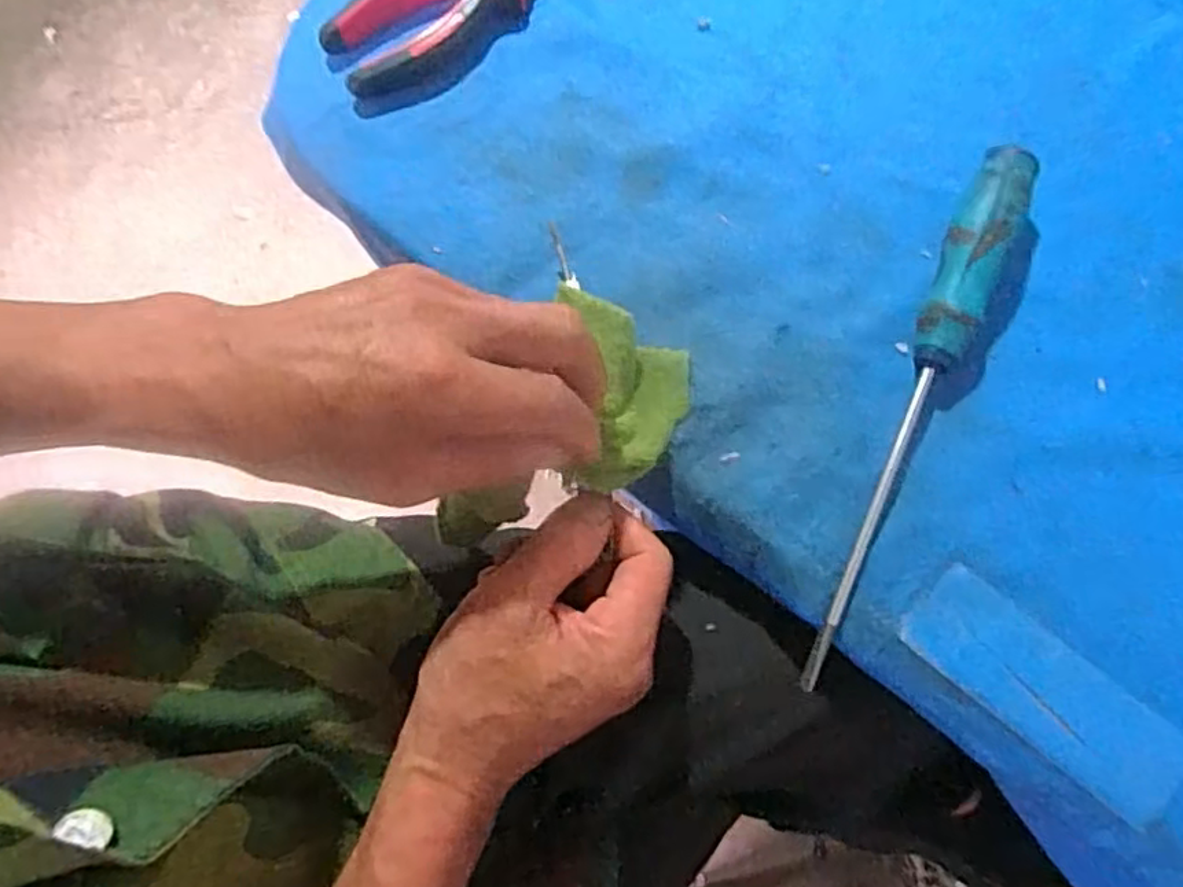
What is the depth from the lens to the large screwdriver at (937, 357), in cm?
35.0
